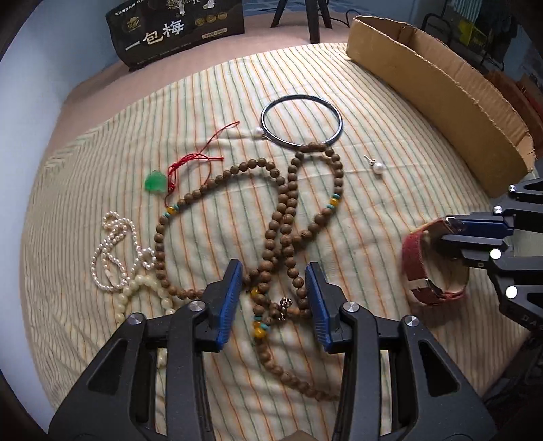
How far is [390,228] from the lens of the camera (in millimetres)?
124

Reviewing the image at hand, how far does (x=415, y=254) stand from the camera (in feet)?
0.320

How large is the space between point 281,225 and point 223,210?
0.040m

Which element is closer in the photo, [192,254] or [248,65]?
[192,254]

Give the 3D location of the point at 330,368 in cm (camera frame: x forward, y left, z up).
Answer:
(9.6, -3.5, -9.2)

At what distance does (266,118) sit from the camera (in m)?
0.166

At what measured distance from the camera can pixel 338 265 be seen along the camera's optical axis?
0.119 meters

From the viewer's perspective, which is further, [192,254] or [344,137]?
[344,137]

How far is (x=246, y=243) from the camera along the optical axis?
0.417ft

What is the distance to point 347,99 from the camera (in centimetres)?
17.3

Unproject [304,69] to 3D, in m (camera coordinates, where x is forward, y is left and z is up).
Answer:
(0.196, -0.037, 0.165)

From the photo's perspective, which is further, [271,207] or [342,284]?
[271,207]

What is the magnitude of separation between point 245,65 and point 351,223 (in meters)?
0.220

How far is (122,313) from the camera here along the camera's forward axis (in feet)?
0.362

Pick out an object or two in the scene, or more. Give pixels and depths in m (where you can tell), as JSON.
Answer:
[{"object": "dark bangle", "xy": [334, 115]}, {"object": "pearl strand", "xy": [112, 244]}, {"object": "long brown bead necklace", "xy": [272, 234]}, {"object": "loose pearl earring", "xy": [378, 166], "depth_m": 0.138}, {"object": "black bag", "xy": [176, 30]}, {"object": "striped cloth", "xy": [374, 209], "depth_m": 0.130}]

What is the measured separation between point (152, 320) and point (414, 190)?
0.182 m

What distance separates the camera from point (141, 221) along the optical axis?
13.6 centimetres

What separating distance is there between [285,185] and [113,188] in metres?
0.153
